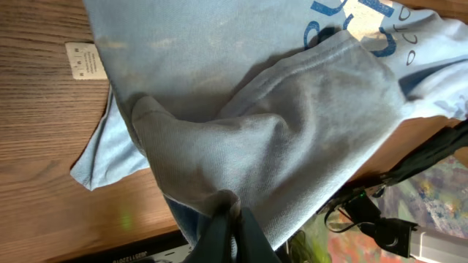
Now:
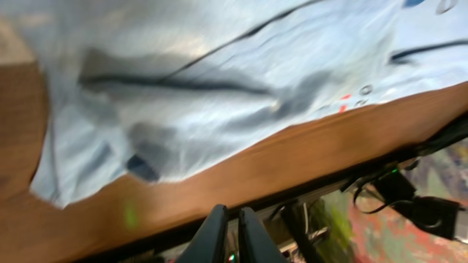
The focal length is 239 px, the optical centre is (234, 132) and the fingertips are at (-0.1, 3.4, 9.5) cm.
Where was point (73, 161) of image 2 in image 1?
[110, 151]
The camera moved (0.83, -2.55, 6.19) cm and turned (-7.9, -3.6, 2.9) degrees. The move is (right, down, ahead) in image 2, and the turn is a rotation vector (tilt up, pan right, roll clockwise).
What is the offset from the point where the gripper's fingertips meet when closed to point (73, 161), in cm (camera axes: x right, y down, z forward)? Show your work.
Match in image 1: (110, 151)
Lens distortion: small
With the camera's turn undone = (110, 151) rotated by (7.9, 3.6, -2.9) degrees = (129, 124)
Shift in x = 129 − 73 = 56 px
Pixels from centre = 129 − 234 = -105 px
Depth = (focal length × move right − pixels from centre × move ahead) / shift = (239 × 0.83 − (-105) × 6.19) / 56 = (198.37 − (-649.95)) / 56 = 848.32 / 56 = 15.1 cm
Right of the camera = (x − centre x) × depth / focal length = (73 − 234) × 15.1 / 239 = -10.2 cm
Down from the camera = (y − centre y) × depth / focal length = (161 − 132) × 15.1 / 239 = 1.8 cm
From the fingertips = (right, down, depth) − fingertips = (-10.2, 1.8, 15.1) − (-0.1, 3.4, 9.5) = (-10.1, -1.6, 5.6) cm
Between the fingers? no
